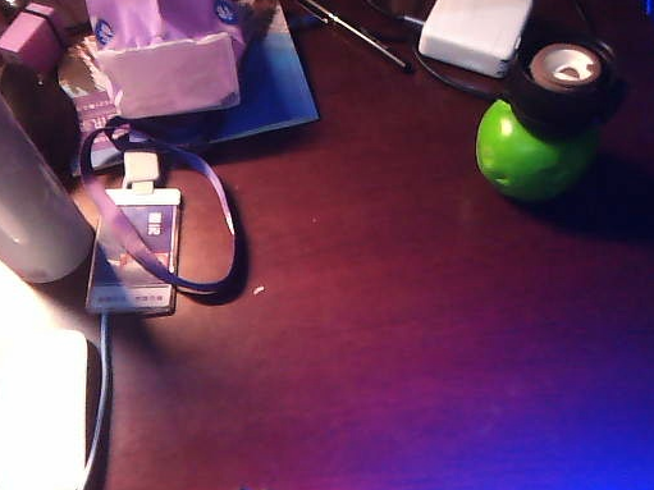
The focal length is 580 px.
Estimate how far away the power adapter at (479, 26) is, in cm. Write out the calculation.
True size ≈ 8.0 cm
Edge pixels: (430, 11), (520, 40)
Size in pixels = sqrt((520 - 430)^2 + (40 - 11)^2) = 95 px
Distance from the camera = focal length * true size / size in pixels = 580 * 8.0 / 95 = 48.8 cm
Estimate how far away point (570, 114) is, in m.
0.355
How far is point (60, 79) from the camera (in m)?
0.513
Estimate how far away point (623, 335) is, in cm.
39.3
